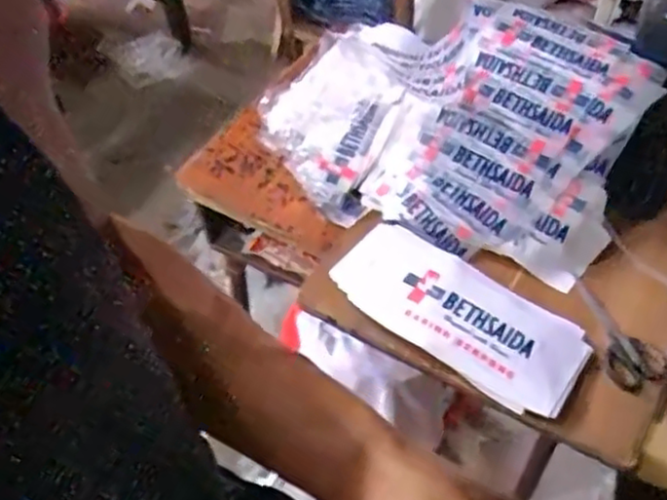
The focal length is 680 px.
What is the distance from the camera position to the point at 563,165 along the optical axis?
806mm

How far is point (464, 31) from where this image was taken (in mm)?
942

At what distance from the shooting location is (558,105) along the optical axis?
0.83 m

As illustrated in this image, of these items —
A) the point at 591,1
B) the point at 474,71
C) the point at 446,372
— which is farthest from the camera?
the point at 591,1

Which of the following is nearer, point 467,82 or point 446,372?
point 446,372

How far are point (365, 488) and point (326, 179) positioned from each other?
555 mm

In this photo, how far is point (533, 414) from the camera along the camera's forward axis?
670 millimetres

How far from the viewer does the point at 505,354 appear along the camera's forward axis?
0.70 meters

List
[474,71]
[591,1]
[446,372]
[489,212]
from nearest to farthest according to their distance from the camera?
[446,372]
[489,212]
[474,71]
[591,1]

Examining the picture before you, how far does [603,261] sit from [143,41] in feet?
6.09

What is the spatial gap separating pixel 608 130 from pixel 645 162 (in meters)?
0.06

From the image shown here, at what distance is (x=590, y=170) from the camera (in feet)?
2.62

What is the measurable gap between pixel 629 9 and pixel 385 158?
158.8 centimetres

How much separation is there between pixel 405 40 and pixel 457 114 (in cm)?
24.3

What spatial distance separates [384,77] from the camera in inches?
35.45

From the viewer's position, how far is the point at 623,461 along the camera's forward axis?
0.65 meters

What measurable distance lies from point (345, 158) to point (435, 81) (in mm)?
158

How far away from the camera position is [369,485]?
37.6 centimetres

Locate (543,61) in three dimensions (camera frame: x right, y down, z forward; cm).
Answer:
(27.4, -24.5, 86.2)

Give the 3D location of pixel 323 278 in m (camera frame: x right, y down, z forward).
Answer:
(-0.011, 0.033, 0.794)

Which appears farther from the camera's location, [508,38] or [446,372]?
[508,38]

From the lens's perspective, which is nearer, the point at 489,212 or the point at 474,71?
the point at 489,212

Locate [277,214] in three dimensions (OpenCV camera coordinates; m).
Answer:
(-0.070, -0.045, 0.877)
